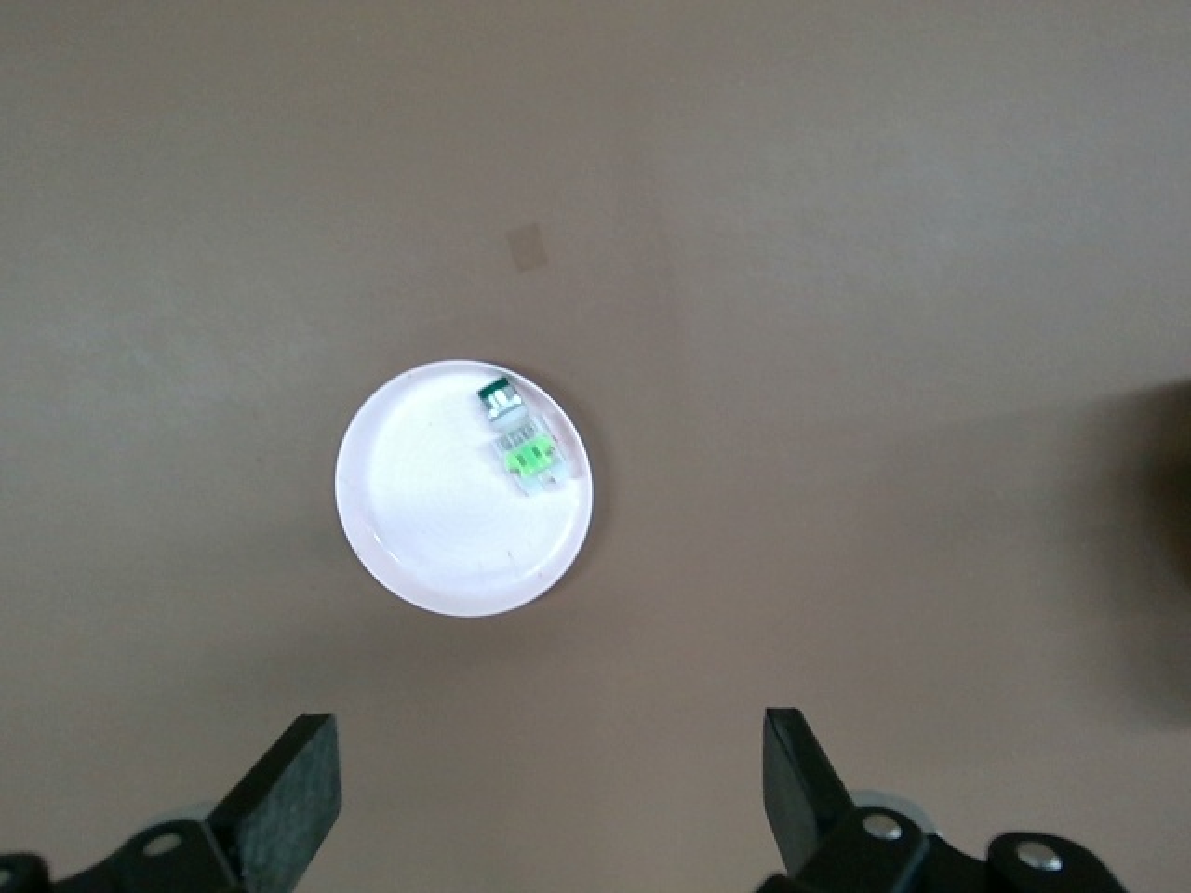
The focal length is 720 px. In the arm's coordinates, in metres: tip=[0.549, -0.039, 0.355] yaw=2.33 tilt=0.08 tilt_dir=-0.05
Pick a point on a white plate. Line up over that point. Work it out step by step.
White plate: pixel (440, 525)
Where the gripper would land: (616, 468)
Error right in the image ≈ -0.131 m
Error up in the image ≈ -0.041 m
Image right, in the arm's axes = (cos(yaw), sin(yaw)) = (cos(2.33), sin(2.33)) = (-0.688, 0.725)
Image up, in the arm's axes = (-sin(yaw), cos(yaw)) = (-0.725, -0.688)
Move = error right × image right + error up × image up = -0.131 × (-0.688, 0.725) + (-0.041) × (-0.725, -0.688) = (0.120, -0.067) m
New position = tip + move = (0.549, -0.039) + (0.120, -0.067) = (0.669, -0.106) m
Distance to move = √(0.120² + (-0.067)²) = 0.137 m
Lined up already (within 0.02 m)? 0.137 ≥ 0.02, so no
